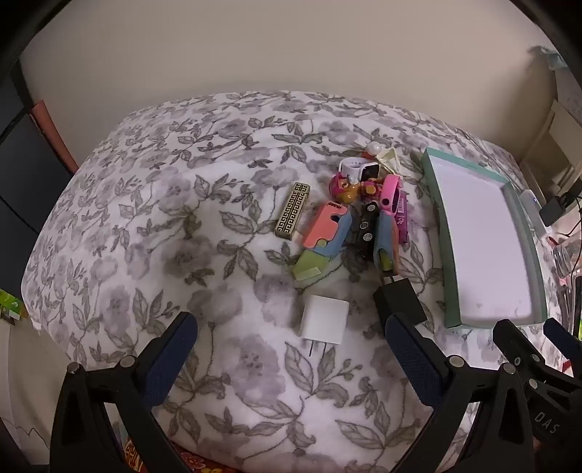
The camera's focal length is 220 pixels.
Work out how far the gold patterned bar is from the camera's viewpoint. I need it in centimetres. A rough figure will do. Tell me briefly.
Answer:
Close to 27 centimetres.
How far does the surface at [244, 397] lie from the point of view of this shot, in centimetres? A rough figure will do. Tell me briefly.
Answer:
Close to 18 centimetres.
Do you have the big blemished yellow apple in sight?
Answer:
no
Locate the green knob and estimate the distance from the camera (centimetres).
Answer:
I don't see a green knob.
